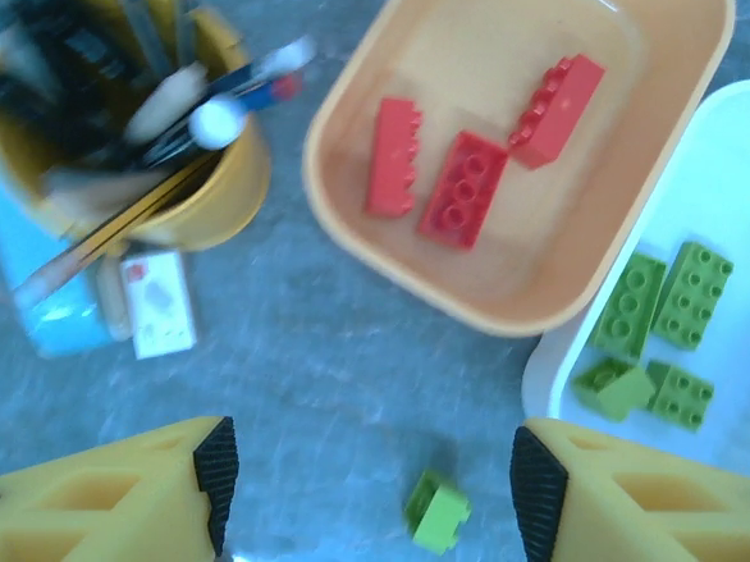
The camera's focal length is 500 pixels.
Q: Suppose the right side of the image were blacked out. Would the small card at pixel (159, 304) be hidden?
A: no
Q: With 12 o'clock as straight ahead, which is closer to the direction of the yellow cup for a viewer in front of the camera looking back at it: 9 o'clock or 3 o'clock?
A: 3 o'clock
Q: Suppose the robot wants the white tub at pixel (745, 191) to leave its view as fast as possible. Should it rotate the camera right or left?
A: left
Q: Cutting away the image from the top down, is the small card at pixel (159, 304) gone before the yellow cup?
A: no
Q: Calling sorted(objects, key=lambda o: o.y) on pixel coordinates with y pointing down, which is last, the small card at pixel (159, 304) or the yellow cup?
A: the small card
